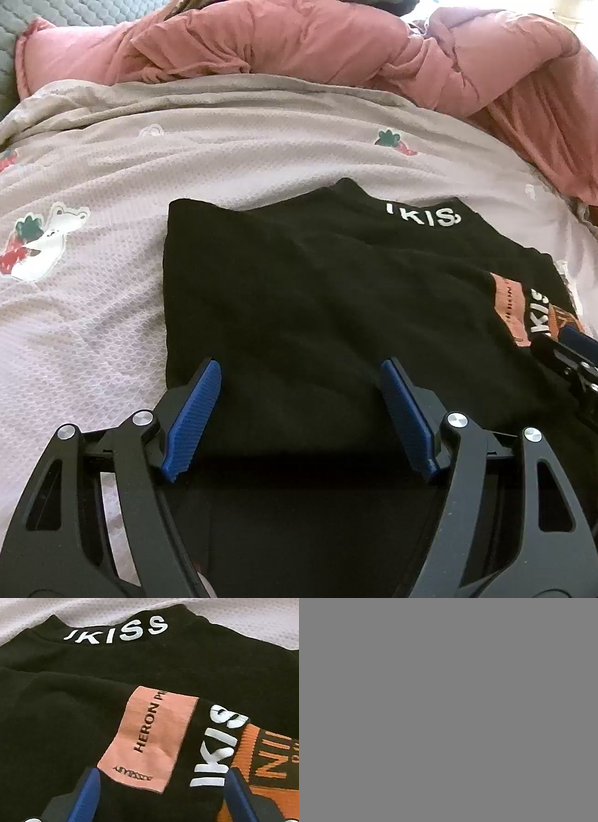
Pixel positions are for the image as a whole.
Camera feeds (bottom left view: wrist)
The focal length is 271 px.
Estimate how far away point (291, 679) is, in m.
0.178
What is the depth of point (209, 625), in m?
0.224
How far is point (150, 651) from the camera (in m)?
0.211
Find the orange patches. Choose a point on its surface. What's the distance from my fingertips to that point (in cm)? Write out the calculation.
Where the fingertips would meet: pixel (164, 780), depth ≈ 12.9 cm
Orange patches: pixel (151, 738), depth ≈ 15.7 cm
Forward = object depth − fingertip depth = 15.7 − 12.9 = 2.8 cm
Right of the fingertips ≈ -0.8 cm
Down from the fingertips ≈ -1.8 cm
Straight-line distance = √(forward² + right² + down²) = √(2.8² + (-0.8)² + (-1.8)²) = 3.4 cm
